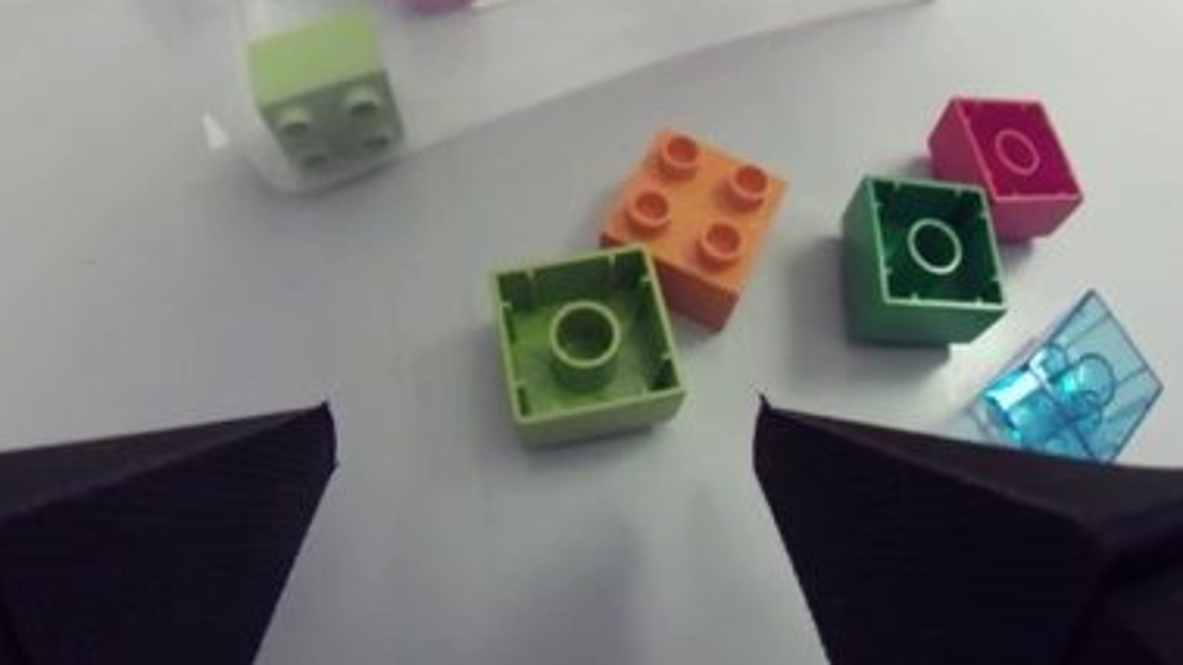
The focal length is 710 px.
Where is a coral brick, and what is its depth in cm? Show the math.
Location: (700, 198)
Opposite edges: (623, 192), (754, 257)
Size in the image = √((754 - 623)² + (257 - 192)²) = 146 px
True size ≈ 3.0 cm
Distance = focal length × true size / size in the image = 710 × 3.0 / 146 = 14.6 cm
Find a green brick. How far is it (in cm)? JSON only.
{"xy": [582, 313], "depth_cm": 13.4}
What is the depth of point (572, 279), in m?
0.137
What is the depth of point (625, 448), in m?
0.140
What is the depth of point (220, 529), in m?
0.070
